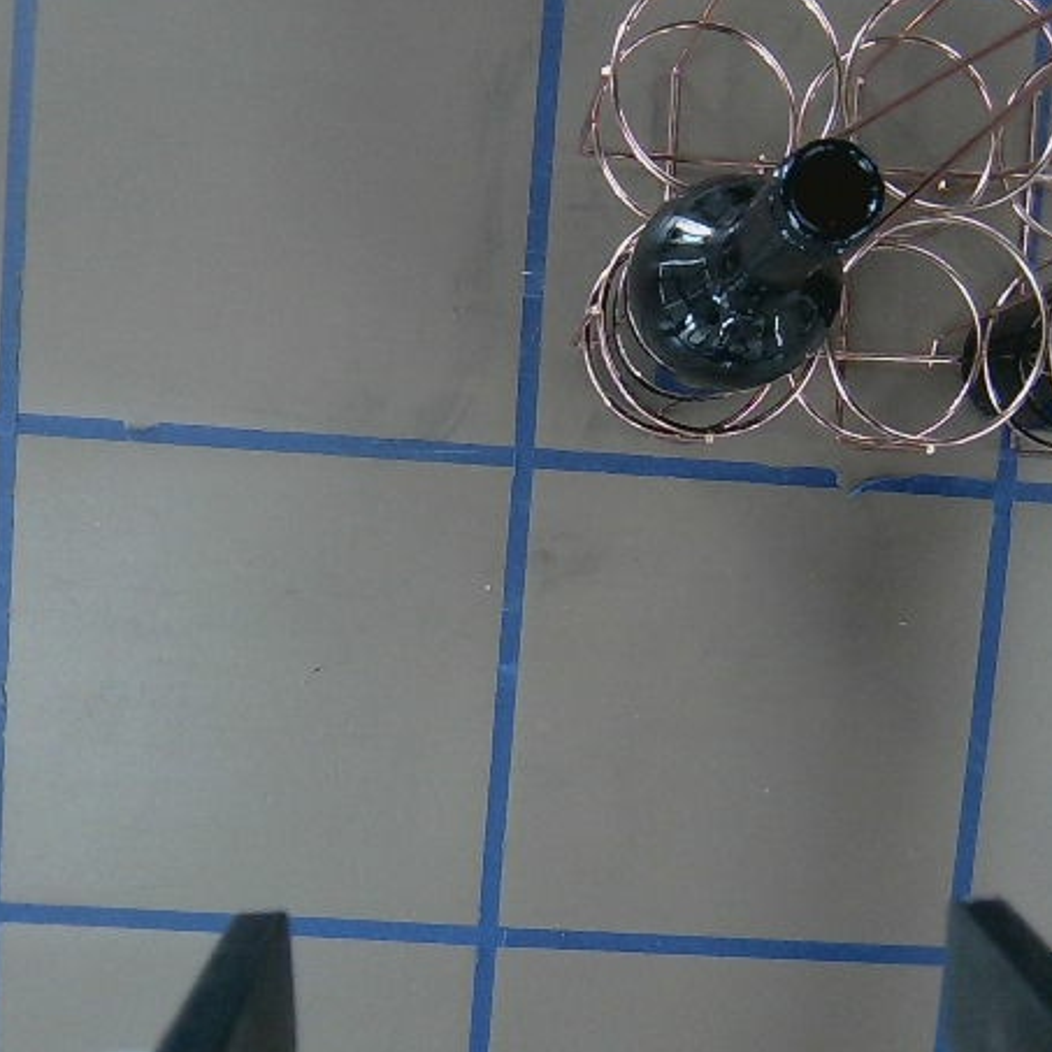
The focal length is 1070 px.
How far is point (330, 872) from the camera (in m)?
0.531
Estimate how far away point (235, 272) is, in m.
0.505
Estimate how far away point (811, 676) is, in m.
0.533
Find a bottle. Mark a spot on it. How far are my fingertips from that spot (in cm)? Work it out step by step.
Where the fingertips would meet: at (613, 928), depth ≈ 16.0 cm
Bottle: at (737, 263), depth ≈ 32.1 cm
Ahead = object depth − fingertip depth = 32.1 − 16.0 = 16.1 cm
Right of the fingertips ≈ 4.8 cm
Down from the fingertips ≈ -13.8 cm
Distance = √(ahead² + right² + down²) = √(16.1² + 4.8² + (-13.8)²) = 21.7 cm
